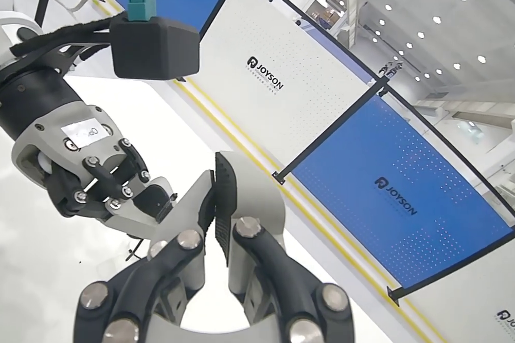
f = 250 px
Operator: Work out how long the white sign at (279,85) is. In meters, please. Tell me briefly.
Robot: Taking its longest dimension, the white sign at (279,85) measures about 1.22 m.
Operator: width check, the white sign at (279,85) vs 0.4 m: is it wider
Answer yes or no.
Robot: Yes.
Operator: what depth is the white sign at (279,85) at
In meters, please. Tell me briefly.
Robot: In camera coordinates, the white sign at (279,85) has a depth of 1.92 m.
